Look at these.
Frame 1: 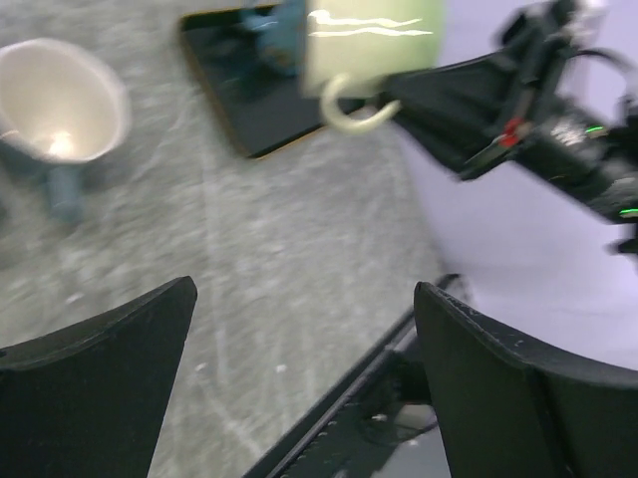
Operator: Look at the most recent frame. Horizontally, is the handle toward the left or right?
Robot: Left
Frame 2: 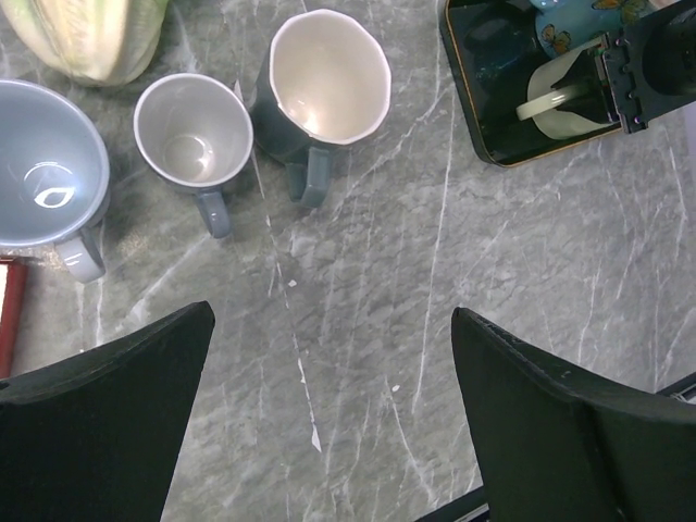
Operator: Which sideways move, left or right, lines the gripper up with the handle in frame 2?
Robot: Left
